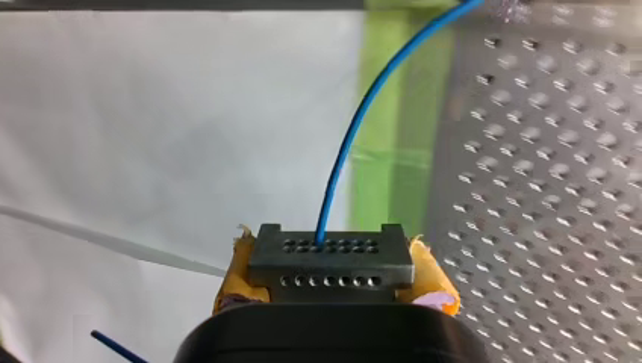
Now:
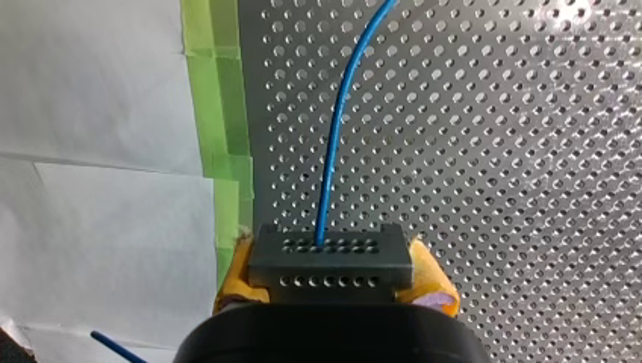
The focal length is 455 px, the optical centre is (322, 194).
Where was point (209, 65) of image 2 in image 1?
[379, 172]
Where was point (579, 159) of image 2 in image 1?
out of view
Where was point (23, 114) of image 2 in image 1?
[132, 199]
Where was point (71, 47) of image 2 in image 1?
[200, 131]
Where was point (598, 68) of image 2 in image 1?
out of view
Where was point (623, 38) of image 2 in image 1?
out of view
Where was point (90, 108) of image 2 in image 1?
[213, 204]
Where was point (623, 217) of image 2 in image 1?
out of view
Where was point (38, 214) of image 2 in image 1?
[135, 311]
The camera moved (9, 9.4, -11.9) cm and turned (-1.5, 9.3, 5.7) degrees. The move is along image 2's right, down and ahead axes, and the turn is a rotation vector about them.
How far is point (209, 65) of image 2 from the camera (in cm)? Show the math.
In image 1: (379, 172)
Lens distortion: small
Corrected for the turn = (379, 172) rotated by (1.5, -9.3, -5.7) degrees = (302, 158)
Parallax in x = 302 - 209 = 93 px
Pixels from centre = 302 - 322 = -20 px
Depth = (focal length * move right - pixels from centre * move ahead) / parallax = (455 * 9 - (-20) * (-11.9)) / 93 = (4095 - 238) / 93 = 3857 / 93 = 41.5 cm
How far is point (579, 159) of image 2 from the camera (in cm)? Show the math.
In image 1: out of view, so can't triangulate
Depth ≈ 42.2 cm
